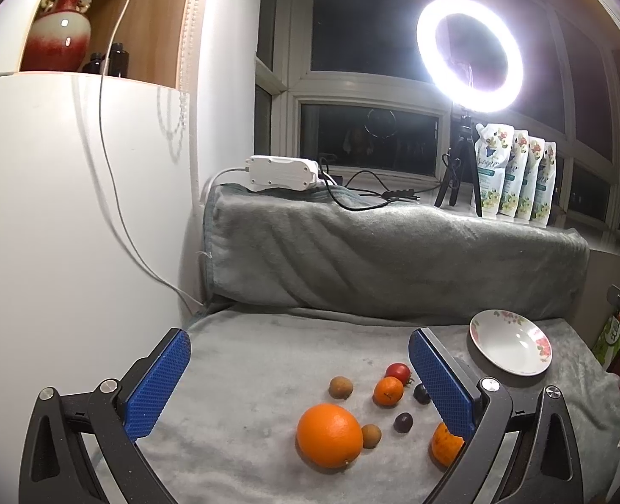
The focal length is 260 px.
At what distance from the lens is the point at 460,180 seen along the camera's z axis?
17.23 inches

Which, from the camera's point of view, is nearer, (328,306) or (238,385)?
(238,385)

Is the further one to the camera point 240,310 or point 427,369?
point 240,310

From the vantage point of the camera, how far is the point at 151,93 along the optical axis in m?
0.253

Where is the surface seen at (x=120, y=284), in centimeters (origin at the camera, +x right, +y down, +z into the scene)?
(-22.8, 3.9, 25.3)

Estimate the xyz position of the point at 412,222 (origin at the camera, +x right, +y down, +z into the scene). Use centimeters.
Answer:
(15.9, -4.6, 37.9)

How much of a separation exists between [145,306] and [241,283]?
168 millimetres

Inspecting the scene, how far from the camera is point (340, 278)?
0.418 m

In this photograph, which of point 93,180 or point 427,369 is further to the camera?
point 93,180

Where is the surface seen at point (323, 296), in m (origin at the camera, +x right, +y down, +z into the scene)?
(0.024, 0.076, 0.442)

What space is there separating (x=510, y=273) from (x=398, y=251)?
24.1 centimetres

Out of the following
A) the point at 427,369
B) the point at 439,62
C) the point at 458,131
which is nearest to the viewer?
the point at 427,369

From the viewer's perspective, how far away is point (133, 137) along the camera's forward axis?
0.244 m

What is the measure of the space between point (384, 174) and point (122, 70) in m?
1.044

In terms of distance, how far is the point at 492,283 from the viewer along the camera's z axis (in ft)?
1.266

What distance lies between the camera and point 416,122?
0.998 meters

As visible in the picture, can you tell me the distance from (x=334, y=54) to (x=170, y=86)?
2.922ft

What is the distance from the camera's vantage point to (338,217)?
1.275ft

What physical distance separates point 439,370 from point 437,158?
1.196 m

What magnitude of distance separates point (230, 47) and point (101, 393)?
61.5 centimetres

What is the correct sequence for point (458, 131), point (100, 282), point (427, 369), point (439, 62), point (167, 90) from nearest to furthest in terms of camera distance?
point (427, 369), point (100, 282), point (167, 90), point (439, 62), point (458, 131)

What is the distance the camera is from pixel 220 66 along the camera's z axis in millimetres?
398

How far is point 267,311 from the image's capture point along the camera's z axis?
17.93 inches
